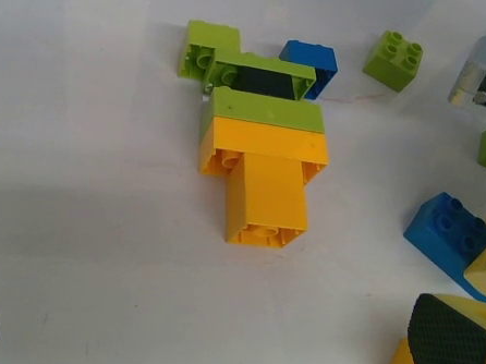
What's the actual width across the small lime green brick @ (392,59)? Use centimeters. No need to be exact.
3

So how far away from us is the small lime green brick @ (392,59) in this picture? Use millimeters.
300

